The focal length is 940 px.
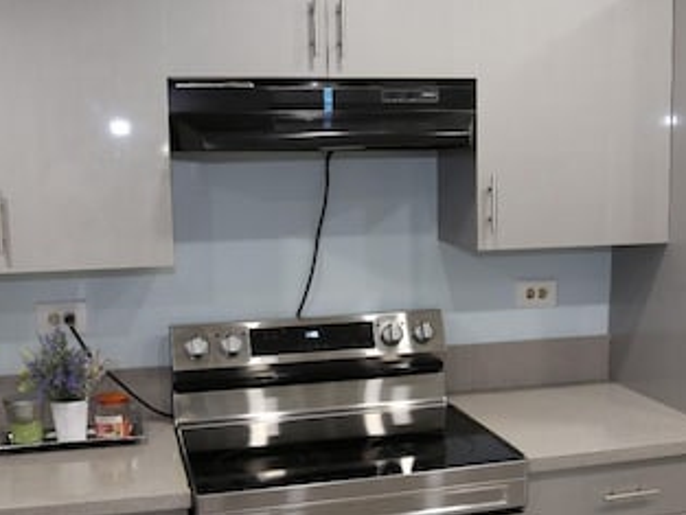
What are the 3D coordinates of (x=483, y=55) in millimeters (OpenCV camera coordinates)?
(354, -504, 2391)

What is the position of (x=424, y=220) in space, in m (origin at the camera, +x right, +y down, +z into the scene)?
(0.24, -0.11, 2.75)

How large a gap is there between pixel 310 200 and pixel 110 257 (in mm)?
626

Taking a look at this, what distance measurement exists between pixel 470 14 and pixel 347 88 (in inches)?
14.8

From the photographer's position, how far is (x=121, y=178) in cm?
225

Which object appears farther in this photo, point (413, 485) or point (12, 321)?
point (12, 321)

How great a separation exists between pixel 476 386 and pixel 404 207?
23.3 inches

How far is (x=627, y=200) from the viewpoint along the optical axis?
252 centimetres

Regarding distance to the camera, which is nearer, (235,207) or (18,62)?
(18,62)

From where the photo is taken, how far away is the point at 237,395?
2.44 meters

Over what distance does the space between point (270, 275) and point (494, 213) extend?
655 mm

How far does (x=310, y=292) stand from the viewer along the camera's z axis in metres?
2.69

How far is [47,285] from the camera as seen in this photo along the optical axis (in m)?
2.54

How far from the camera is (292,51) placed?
7.51ft

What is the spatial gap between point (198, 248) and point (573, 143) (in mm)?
1045

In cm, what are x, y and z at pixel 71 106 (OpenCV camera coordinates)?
(-62, -34, 222)

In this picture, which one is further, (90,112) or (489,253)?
(489,253)

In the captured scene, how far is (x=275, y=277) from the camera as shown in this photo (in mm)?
2661

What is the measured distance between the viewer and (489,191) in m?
2.43

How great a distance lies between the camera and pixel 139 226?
2.28 meters

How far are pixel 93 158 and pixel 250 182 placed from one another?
507mm
